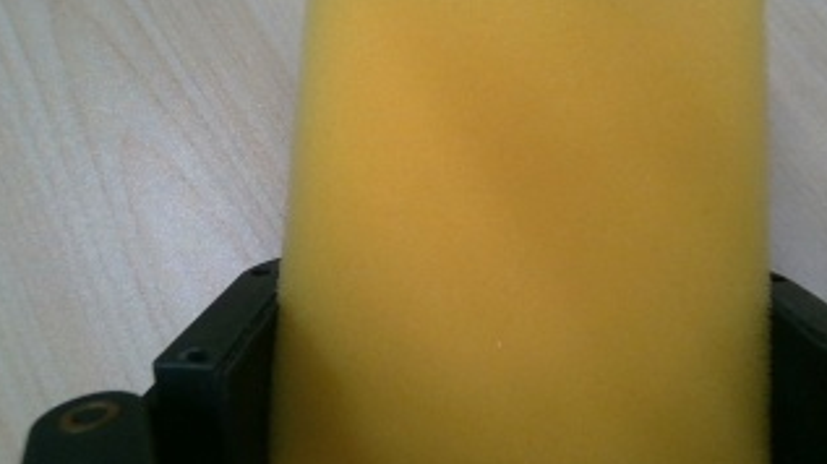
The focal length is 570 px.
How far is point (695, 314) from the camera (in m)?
0.075
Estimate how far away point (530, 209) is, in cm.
7.6
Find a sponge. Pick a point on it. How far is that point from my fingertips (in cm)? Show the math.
Where the fingertips would meet: pixel (495, 280), depth ≈ 11.2 cm
Sponge: pixel (525, 196), depth ≈ 7.6 cm
Ahead = object depth − fingertip depth = 7.6 − 11.2 = -3.6 cm
Right of the fingertips ≈ 0.1 cm
Down from the fingertips ≈ -1.3 cm
Total distance = √(ahead² + right² + down²) = √((-3.6)² + 0.1² + (-1.3)²) = 3.8 cm
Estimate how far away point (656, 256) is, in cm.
7.6
